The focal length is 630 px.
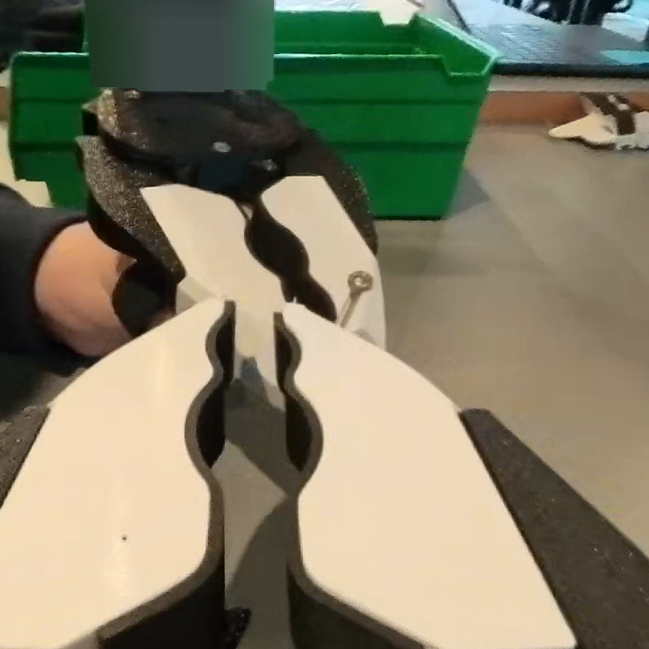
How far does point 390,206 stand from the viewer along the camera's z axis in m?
0.434

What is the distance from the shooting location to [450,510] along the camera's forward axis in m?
0.079

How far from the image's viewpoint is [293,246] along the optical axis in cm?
19.1

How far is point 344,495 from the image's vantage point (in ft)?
0.261

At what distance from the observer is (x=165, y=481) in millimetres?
79

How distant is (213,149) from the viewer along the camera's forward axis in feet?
0.677

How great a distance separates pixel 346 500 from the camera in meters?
0.079

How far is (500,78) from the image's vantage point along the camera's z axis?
2.280ft
